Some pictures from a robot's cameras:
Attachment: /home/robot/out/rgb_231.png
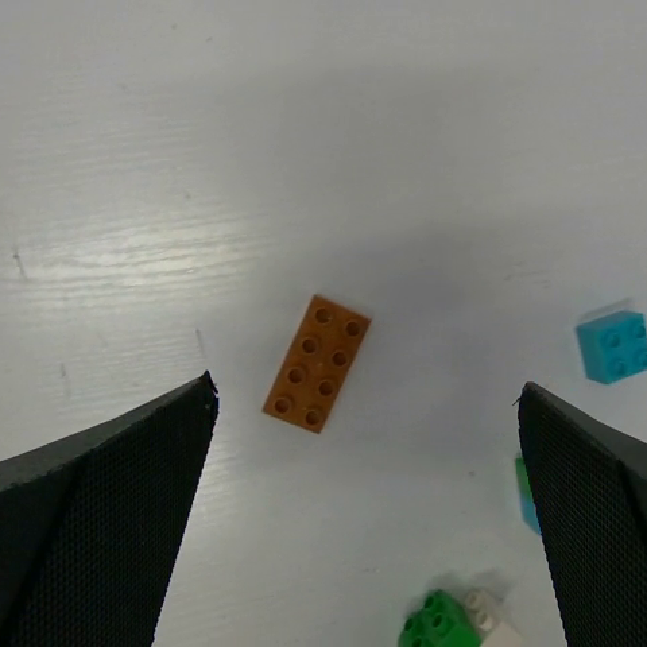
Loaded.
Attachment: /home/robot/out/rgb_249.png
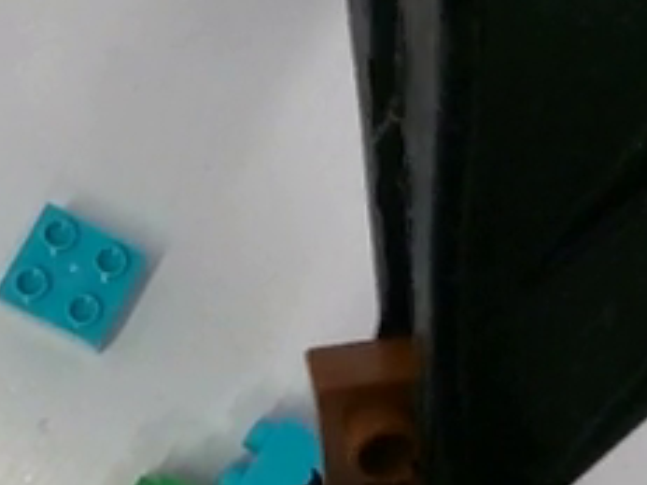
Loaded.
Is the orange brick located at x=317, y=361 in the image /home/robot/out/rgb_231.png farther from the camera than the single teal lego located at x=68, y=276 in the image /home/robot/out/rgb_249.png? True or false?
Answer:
False
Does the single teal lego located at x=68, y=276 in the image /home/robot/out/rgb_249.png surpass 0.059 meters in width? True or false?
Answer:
False
